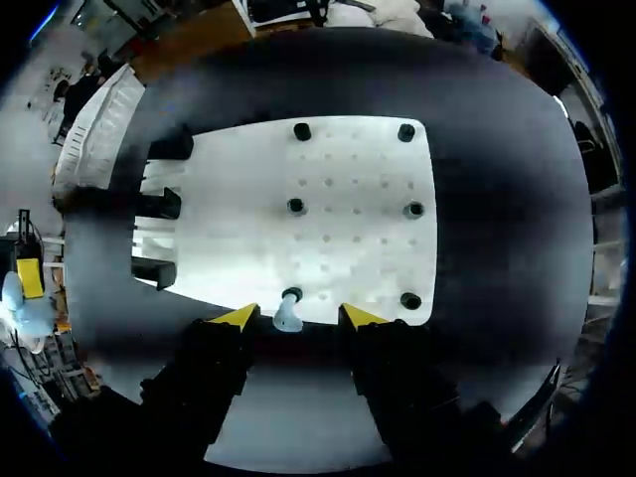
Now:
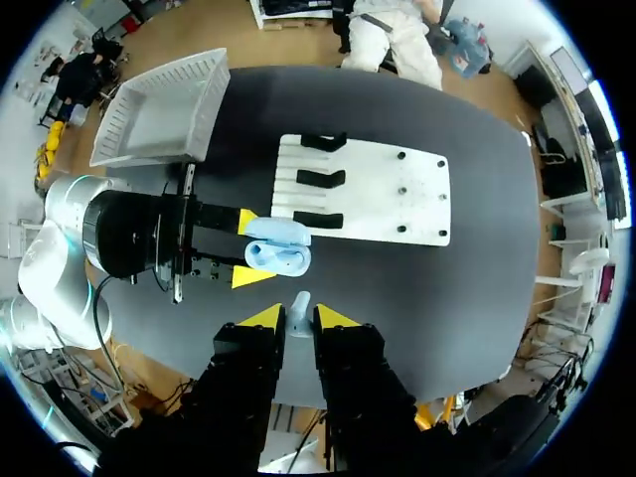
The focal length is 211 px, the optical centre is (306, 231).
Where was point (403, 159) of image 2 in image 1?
[309, 139]
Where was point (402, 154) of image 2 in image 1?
[304, 129]
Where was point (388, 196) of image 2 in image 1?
[269, 220]
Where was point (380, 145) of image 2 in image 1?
[264, 124]
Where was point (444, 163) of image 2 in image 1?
[415, 131]
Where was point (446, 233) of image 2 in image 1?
[419, 299]
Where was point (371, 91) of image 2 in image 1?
[277, 52]
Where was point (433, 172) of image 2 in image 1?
[387, 154]
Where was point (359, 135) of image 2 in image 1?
[237, 119]
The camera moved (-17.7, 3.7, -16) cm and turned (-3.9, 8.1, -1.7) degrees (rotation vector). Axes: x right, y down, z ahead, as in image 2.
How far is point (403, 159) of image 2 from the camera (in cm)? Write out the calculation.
In image 1: (309, 139)
Lens distortion: too large to triangulate
Depth ≈ 30.8 cm
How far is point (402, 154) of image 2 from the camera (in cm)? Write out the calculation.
In image 1: (304, 129)
Lens distortion: too large to triangulate
Depth ≈ 30.1 cm
